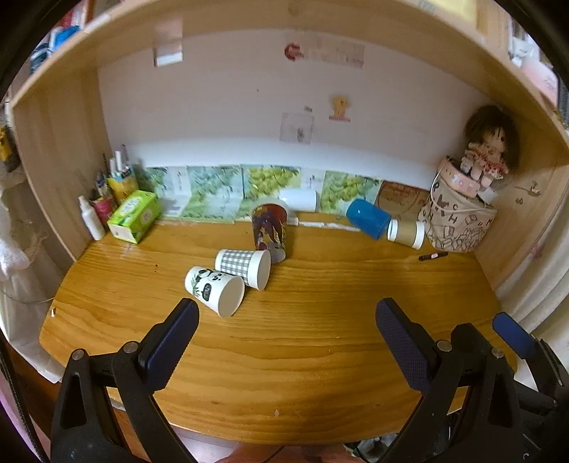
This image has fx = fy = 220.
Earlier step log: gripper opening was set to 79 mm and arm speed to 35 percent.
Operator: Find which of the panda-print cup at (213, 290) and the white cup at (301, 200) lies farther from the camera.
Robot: white cup
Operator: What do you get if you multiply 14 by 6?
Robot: It's 84
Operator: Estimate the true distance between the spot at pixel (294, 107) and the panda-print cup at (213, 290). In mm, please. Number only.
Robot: 396
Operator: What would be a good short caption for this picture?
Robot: Cups lie scattered across a wooden table watched over by a curly-haired doll.
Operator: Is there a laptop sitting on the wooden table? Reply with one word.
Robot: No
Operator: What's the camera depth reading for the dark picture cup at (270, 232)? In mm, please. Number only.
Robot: 406
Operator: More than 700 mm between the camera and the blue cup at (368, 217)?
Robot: No.
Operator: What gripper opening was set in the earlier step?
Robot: 79 mm
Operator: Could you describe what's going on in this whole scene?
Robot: A wooden table stands against a pale wall, with several cups lying on their sides and one dark cup near the middle. A doll sits on a patterned container at the right, while bottles and a green box are grouped at the left. Black gripper parts are visible along the lower part of the view.
